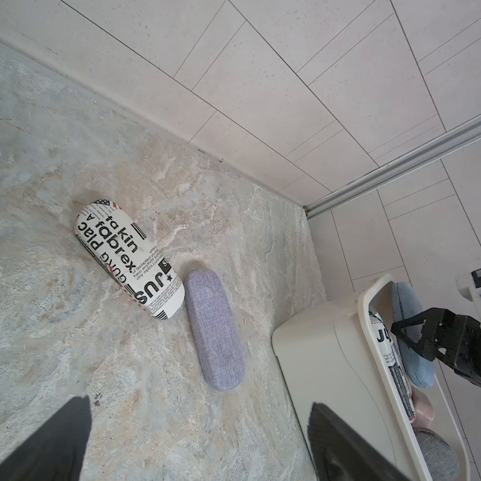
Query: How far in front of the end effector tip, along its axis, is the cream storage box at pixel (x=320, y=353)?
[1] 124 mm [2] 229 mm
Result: 2
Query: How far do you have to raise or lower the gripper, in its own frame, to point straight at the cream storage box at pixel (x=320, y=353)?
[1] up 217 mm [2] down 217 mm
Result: 2
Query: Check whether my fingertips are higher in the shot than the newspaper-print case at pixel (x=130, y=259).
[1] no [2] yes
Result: 1
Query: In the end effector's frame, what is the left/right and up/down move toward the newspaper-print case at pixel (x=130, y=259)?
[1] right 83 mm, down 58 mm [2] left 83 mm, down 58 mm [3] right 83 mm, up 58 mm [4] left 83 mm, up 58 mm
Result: 2
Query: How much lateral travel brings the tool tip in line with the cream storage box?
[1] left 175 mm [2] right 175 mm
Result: 2
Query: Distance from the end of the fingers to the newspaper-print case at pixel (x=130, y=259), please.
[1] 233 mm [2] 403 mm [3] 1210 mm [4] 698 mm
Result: 1
